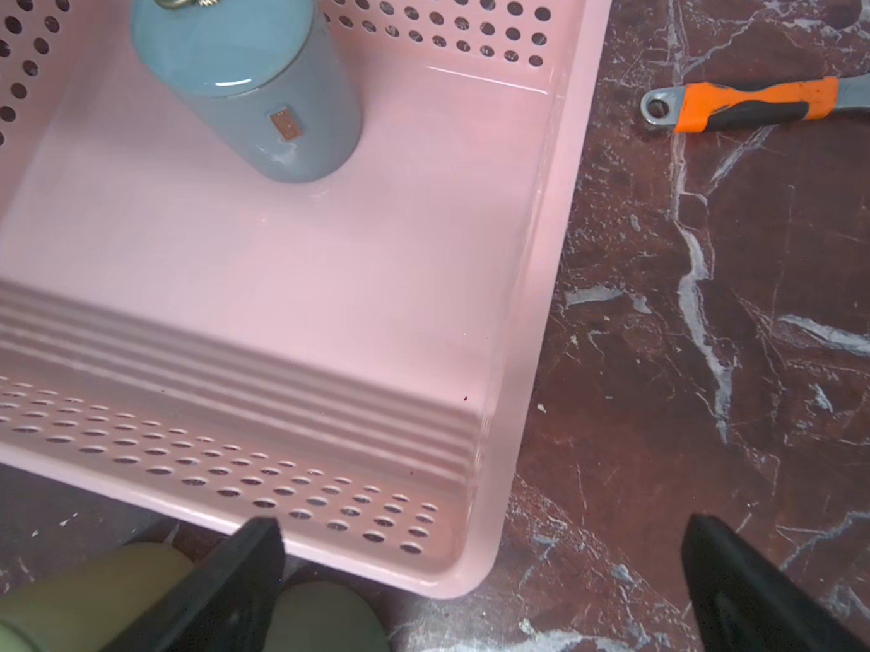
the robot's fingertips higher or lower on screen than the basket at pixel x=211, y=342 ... lower
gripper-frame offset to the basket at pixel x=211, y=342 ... left: 15.7 cm, down: 4.4 cm, forward: 14.4 cm
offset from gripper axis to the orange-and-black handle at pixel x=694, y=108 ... right: 12.6 cm, up: 6.8 cm
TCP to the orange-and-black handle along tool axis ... 21.3 cm
